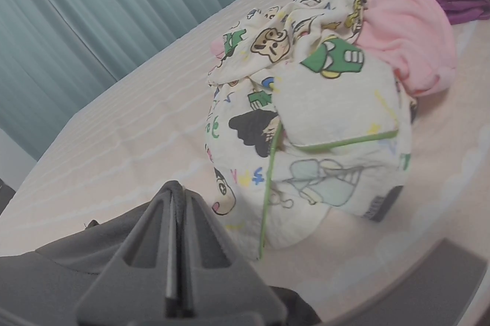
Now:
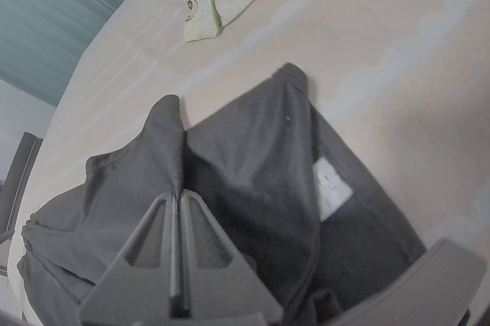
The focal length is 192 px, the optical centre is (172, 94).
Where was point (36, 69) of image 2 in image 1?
[23, 114]
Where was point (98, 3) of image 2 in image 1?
[102, 67]
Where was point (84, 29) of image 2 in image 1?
[81, 90]
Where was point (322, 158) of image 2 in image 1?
out of view
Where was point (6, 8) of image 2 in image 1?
[10, 45]
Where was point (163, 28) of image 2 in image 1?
[174, 178]
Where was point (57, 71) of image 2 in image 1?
[43, 122]
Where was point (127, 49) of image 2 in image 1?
[123, 170]
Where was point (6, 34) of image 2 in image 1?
[3, 70]
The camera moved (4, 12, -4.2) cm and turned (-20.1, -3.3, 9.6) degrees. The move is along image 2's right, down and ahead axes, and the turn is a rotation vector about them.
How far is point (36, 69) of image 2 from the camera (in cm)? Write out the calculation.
Match in image 1: (23, 114)
Lens distortion: too large to triangulate
Depth by eye: about 181.3 cm
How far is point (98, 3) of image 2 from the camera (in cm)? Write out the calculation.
Match in image 1: (102, 67)
Lens distortion: too large to triangulate
Depth by eye: about 140.7 cm
